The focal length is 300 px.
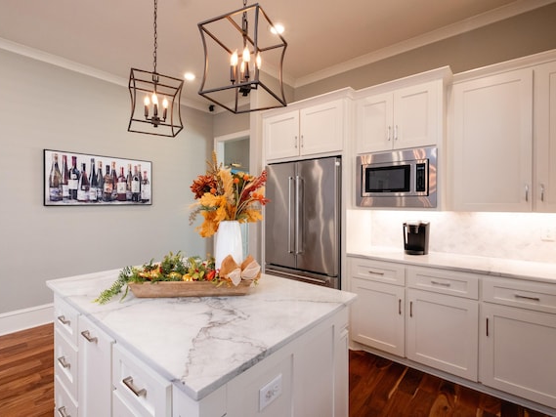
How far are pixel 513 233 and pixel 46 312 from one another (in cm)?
464

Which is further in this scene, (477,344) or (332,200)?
(332,200)

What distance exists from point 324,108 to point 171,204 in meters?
2.67

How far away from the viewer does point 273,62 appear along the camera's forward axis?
11.2 ft

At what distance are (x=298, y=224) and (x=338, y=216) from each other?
0.41 metres

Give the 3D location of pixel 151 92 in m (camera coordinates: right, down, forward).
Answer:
(-0.75, -0.69, 1.73)

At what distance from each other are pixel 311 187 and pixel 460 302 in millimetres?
1508

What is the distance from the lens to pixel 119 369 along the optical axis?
1.06m

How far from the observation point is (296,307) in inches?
51.7

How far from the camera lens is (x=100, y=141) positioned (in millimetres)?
3563

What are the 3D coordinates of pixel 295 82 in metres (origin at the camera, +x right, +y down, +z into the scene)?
(0.22, -1.61, 3.80)

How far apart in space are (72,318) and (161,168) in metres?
3.11

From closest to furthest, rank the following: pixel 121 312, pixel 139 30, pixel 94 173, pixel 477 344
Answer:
pixel 121 312
pixel 477 344
pixel 139 30
pixel 94 173

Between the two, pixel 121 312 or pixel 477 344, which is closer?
pixel 121 312

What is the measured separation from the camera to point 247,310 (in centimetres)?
127

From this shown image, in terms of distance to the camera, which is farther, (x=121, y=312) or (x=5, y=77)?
(x=5, y=77)

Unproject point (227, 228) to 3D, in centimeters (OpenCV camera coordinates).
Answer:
(-26, 10, 149)

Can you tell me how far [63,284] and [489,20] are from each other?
3709mm

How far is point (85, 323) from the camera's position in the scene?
1285 millimetres

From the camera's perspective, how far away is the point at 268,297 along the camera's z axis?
1438mm

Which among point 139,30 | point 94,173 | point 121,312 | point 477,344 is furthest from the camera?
point 94,173

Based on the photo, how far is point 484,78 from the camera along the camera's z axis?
236 centimetres

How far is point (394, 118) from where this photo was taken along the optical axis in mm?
2629
